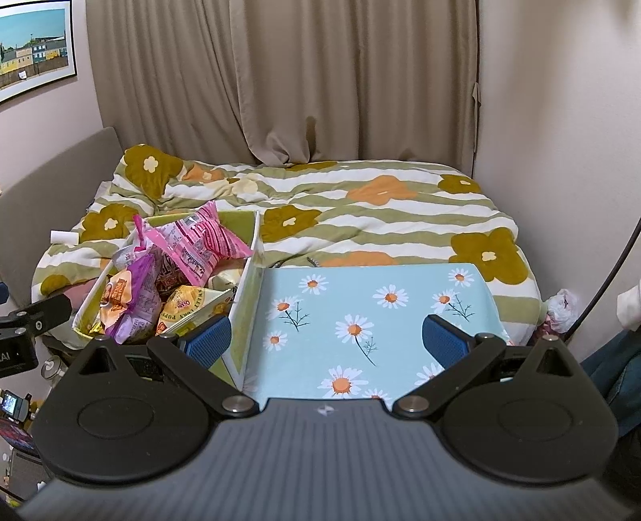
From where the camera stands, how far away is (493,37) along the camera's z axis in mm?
961

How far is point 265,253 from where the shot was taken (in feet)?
2.952

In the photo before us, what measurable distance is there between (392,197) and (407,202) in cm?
6.0

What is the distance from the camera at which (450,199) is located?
1.096 meters

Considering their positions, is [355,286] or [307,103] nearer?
[355,286]

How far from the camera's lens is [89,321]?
32.8 centimetres

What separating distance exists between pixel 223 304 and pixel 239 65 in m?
1.268

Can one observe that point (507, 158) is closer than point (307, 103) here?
Yes

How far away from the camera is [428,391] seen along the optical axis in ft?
0.202

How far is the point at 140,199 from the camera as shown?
1.149 meters

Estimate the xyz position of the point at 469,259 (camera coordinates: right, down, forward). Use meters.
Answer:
(0.434, 0.033, 0.822)

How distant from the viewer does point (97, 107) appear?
124.1 centimetres

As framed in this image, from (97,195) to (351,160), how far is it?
1361 millimetres

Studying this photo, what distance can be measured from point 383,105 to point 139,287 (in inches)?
56.09

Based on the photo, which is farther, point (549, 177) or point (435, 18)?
point (435, 18)

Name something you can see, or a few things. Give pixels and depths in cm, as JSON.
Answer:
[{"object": "daisy board", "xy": [384, 320], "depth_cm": 46.2}]

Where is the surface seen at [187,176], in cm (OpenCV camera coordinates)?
(-63.7, -33.3, 125.2)

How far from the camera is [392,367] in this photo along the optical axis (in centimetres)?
38.9
